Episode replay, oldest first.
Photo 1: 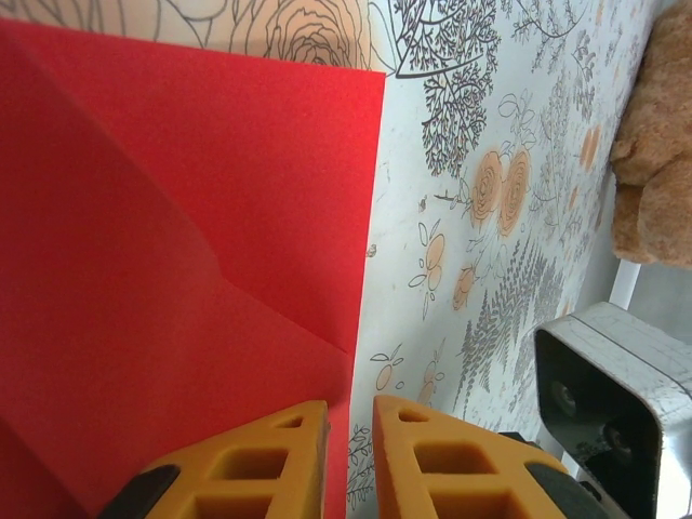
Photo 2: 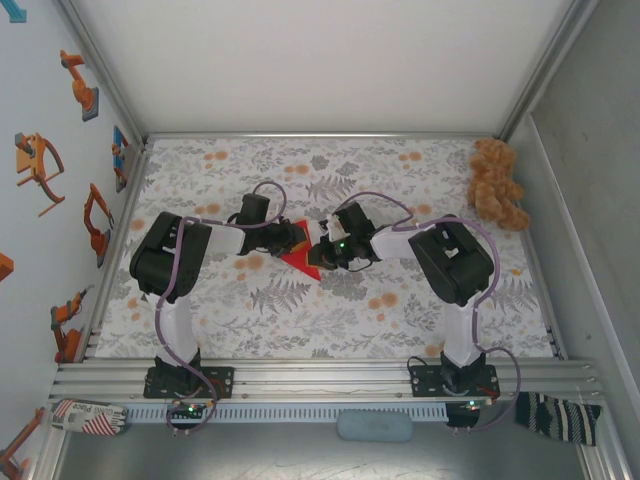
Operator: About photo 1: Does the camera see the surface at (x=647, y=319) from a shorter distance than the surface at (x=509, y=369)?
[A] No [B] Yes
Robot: [A]
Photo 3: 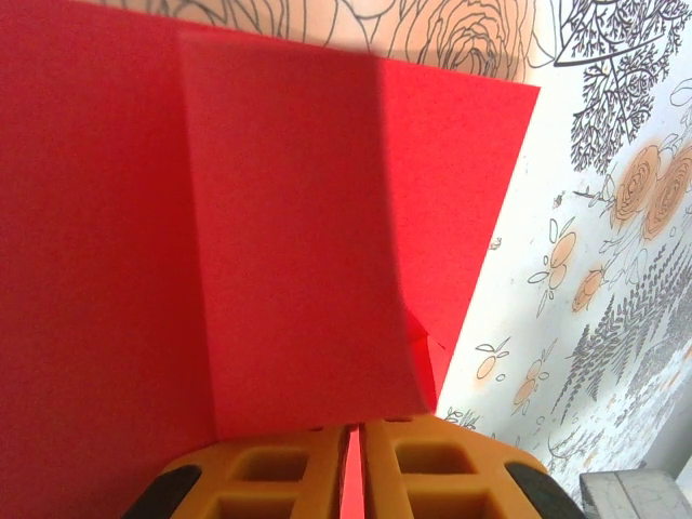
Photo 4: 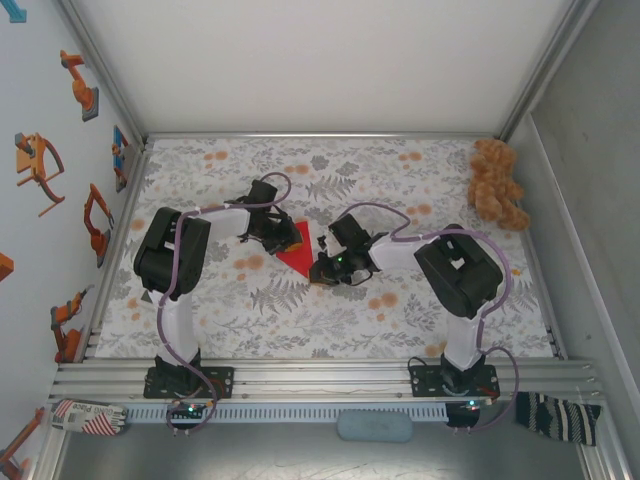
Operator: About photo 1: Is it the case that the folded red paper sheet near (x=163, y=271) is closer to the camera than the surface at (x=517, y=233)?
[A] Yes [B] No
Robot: [A]
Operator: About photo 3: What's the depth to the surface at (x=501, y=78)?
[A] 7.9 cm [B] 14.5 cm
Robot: [A]
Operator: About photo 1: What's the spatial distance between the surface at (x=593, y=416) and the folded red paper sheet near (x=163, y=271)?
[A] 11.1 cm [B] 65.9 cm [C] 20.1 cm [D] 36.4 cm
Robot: [A]
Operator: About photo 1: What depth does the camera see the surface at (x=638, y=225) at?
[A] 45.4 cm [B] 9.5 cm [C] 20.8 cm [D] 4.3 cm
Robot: [A]
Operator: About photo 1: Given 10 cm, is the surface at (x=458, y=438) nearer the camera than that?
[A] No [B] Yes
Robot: [B]
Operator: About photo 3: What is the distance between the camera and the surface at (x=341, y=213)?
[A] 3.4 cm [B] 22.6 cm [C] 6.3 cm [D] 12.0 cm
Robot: [C]
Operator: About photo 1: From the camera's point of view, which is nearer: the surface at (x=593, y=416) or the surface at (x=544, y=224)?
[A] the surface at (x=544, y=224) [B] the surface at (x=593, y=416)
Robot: [B]
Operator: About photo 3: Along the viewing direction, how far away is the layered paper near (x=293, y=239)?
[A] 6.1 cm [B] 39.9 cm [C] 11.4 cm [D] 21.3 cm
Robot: [A]
